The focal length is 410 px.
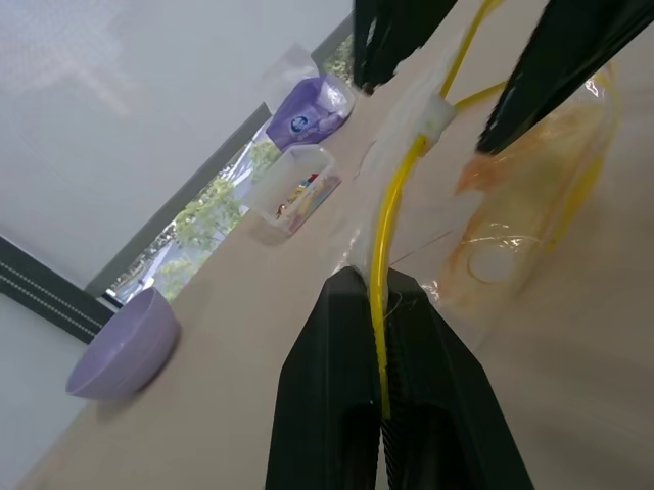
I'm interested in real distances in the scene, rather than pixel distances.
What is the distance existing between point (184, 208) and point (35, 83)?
0.323 meters

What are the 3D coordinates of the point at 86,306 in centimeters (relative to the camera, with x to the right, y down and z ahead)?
(-43.3, 10.7, 71.9)

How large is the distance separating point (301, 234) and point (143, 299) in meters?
0.223

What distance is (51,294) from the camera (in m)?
0.692

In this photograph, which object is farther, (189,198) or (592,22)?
(189,198)

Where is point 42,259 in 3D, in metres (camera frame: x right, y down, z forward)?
(-0.502, 0.022, 0.703)

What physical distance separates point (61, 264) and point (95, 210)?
0.114m

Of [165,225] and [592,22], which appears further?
[165,225]

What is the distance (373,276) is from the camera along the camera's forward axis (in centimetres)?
7.5

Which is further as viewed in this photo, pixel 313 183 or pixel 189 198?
pixel 189 198

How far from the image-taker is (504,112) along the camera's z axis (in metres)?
0.081

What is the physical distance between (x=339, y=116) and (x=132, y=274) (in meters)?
0.510

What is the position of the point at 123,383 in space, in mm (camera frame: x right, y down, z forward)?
(-209, 140, 410)

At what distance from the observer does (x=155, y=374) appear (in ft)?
1.430

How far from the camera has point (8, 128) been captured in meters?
0.655

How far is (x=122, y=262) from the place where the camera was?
782mm

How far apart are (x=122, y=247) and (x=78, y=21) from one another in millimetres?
401

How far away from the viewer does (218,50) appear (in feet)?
2.632

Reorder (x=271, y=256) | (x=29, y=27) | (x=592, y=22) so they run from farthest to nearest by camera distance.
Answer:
1. (x=29, y=27)
2. (x=271, y=256)
3. (x=592, y=22)

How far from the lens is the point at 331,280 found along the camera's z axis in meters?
0.081

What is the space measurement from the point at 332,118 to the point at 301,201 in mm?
206

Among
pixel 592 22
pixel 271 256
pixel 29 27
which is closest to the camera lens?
pixel 592 22

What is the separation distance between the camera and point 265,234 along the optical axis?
0.510m
